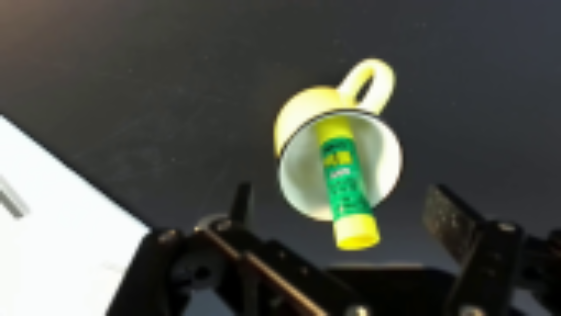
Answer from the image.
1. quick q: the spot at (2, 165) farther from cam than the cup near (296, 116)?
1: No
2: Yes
2
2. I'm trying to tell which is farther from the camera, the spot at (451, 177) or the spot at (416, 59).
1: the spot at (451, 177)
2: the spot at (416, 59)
1
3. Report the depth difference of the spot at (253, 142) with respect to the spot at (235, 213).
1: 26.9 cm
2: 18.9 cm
2
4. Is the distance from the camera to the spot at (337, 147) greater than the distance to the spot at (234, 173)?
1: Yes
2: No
2
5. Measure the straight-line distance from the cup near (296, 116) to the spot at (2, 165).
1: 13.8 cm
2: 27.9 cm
2
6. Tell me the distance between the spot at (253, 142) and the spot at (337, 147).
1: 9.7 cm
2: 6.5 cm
1
